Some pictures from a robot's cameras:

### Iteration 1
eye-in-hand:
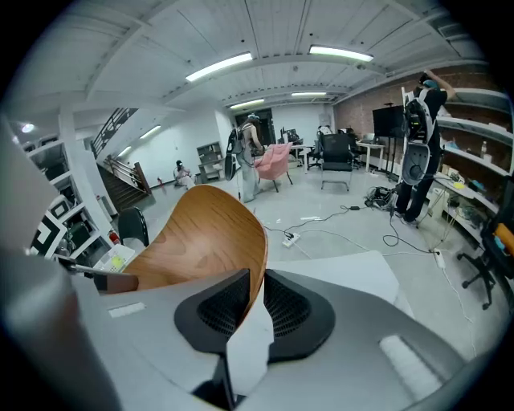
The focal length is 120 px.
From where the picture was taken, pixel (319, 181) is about 2.42 m away.
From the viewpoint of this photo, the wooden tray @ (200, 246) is 0.20 m away.

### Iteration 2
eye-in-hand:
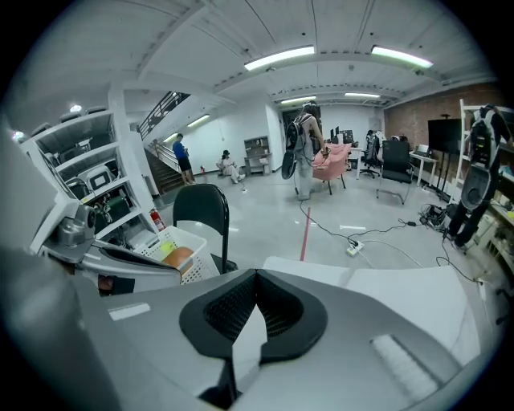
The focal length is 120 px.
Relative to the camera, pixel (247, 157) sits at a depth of 3.97 m.
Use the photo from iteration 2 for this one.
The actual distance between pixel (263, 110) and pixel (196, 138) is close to 3.20 m.
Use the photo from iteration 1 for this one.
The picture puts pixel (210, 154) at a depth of 3.79 m.
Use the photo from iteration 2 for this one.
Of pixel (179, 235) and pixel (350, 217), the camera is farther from pixel (350, 217).
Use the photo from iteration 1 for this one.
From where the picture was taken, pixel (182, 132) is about 3.54 m away.
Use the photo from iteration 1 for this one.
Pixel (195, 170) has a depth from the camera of 4.13 m.
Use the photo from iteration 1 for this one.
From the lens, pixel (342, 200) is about 1.61 m away.
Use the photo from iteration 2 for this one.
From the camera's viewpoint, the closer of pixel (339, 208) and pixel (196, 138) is pixel (339, 208).
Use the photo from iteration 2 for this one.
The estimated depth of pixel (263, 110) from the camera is 3.28 m.
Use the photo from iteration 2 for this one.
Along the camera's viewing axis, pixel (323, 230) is 1.21 m out.
